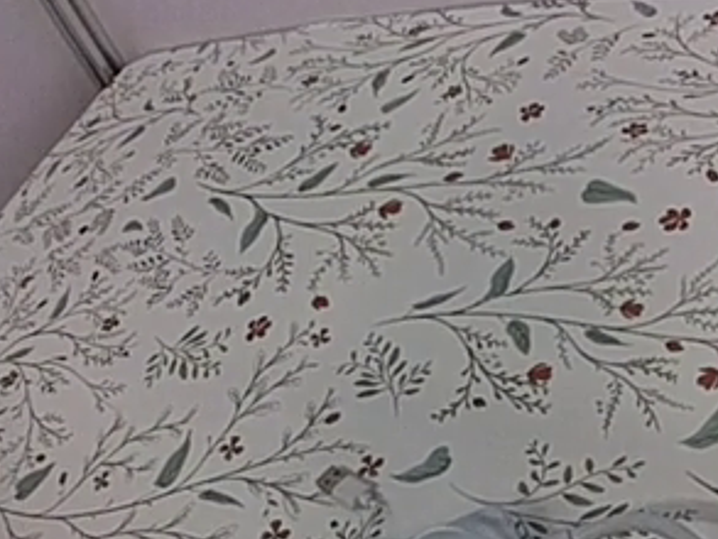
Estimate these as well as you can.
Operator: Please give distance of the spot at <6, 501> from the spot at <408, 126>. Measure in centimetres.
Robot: 35.1 centimetres
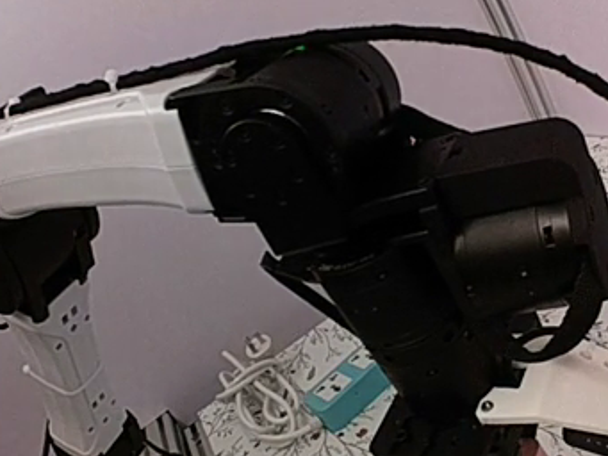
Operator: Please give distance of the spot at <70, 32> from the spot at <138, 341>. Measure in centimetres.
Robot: 40.7 centimetres
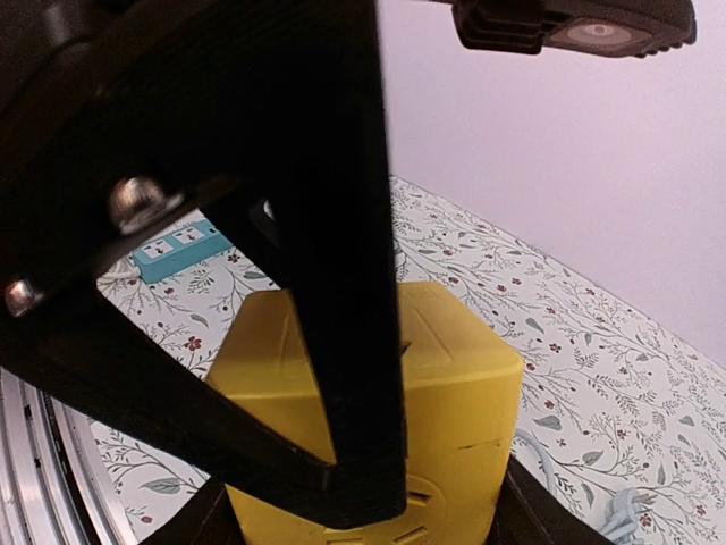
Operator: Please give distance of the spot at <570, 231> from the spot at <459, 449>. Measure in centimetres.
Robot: 64.8 centimetres
